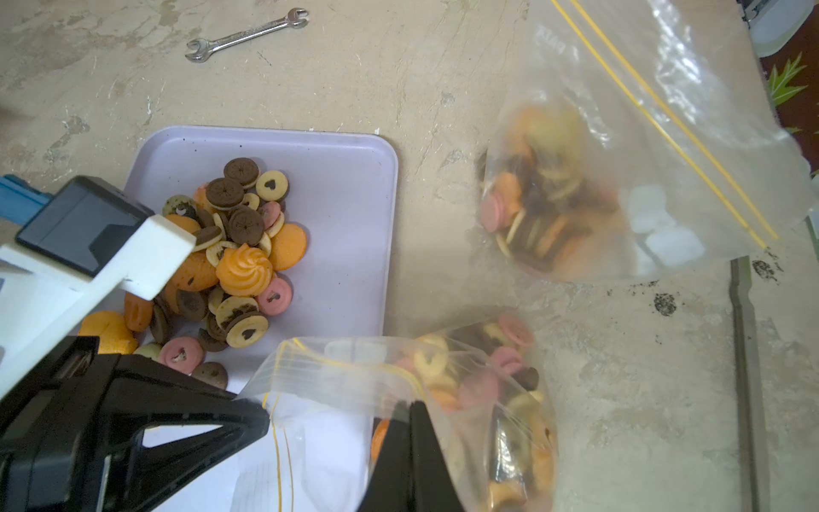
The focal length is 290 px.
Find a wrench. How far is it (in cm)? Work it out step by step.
Pixel: (200, 47)
Endpoints: (185, 54), (306, 17)
Apparent size = √((306 - 185)² + (54 - 17)²) = 127 px
Physical size ≈ 15.3 cm
Depth = focal length × physical size / apparent size = 290 × 15.3 / 127 = 34.9 cm
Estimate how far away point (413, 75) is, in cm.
32.9
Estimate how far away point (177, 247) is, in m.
0.129
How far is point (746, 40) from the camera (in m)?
0.330
